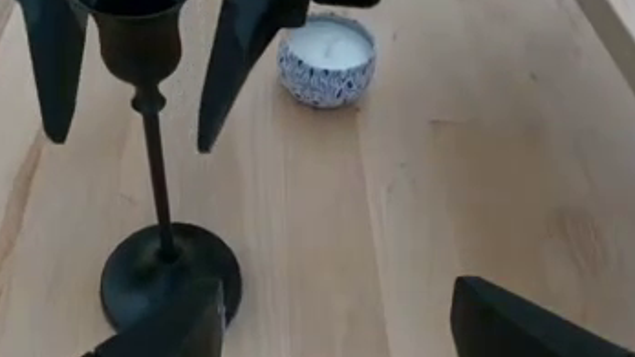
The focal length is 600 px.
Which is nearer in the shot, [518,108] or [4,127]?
[4,127]

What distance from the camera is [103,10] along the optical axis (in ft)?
0.529

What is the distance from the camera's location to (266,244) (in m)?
0.311

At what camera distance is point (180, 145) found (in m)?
0.346

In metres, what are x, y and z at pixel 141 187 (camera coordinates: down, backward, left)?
(0.005, -0.322, 0.098)

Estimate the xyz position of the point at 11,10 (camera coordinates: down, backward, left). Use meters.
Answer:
(-0.118, -0.403, 0.214)

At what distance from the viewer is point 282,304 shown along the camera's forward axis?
0.290 metres

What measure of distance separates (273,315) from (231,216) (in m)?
0.062

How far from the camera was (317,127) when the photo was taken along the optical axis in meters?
0.371

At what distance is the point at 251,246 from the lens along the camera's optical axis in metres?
0.309

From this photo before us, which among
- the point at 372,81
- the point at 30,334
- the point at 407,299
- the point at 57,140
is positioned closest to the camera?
the point at 57,140

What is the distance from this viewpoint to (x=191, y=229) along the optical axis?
29.8 centimetres

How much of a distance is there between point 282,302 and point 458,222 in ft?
0.375

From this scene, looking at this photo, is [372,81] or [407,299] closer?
[407,299]

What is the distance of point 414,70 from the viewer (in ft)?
1.376

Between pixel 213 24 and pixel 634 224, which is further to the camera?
pixel 213 24

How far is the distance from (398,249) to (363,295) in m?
0.036

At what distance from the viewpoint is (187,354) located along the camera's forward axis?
78 mm

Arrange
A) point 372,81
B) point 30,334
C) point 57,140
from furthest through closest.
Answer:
point 372,81 > point 30,334 > point 57,140

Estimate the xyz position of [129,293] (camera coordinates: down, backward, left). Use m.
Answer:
(0.054, -0.271, 0.089)

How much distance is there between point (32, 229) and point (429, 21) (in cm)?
31.8

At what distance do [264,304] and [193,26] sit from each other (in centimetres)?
22.2
